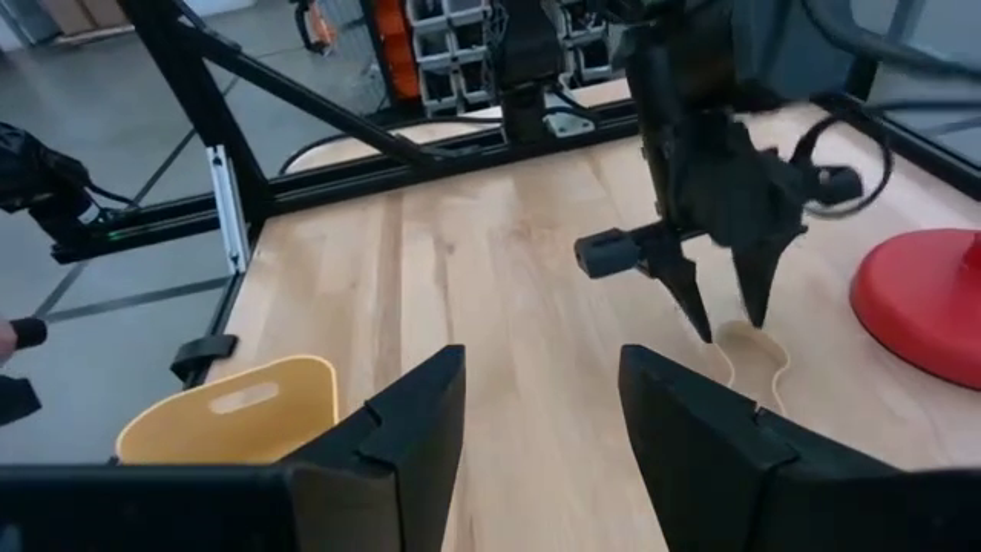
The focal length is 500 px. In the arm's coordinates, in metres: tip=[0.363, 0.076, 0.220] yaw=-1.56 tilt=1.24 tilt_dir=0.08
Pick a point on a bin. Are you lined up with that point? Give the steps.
Bin: at (230, 413)
Spot straight below the gripper: below the image
Error right in the image ~ -0.230 m
Error up in the image ~ 0.128 m
Image right, in the arm's axes = (cos(yaw), sin(yaw)) = (cos(-1.56), sin(-1.56)) = (0.011, -1.000)
Image up, in the arm's axes = (-sin(yaw), cos(yaw)) = (1.000, 0.011)
Move = error right * image right + error up * image up = -0.230 * (0.011, -1.000) + 0.128 * (1.000, 0.011) = (0.125, 0.231) m
New position = tip + move = (0.363, 0.076) + (0.125, 0.231) = (0.488, 0.307) m
Distance to move = sqrt(0.125**2 + 0.231**2) = 0.263 m
Lined up (within 0.02 m)? 0.263 >= 0.02, so no
